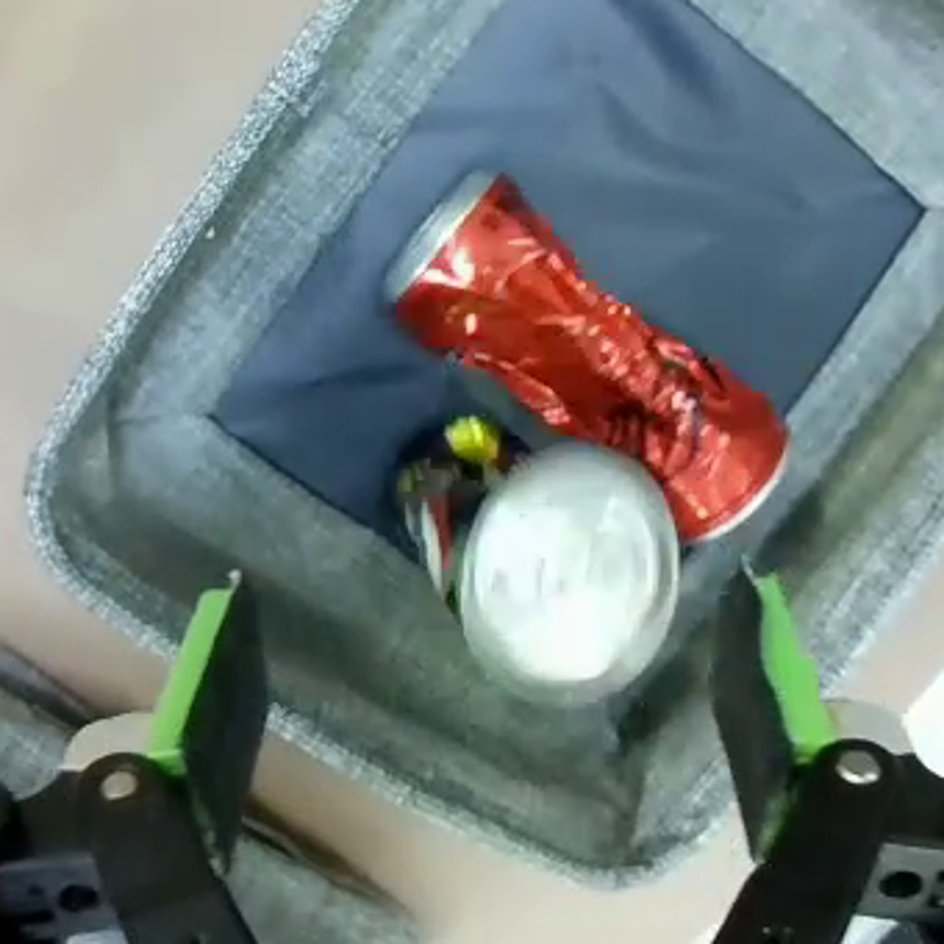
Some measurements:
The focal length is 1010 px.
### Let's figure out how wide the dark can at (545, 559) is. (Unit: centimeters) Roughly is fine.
Best guess: 5 cm.

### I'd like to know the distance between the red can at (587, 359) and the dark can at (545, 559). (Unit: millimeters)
Roughly 97 mm in a straight line.

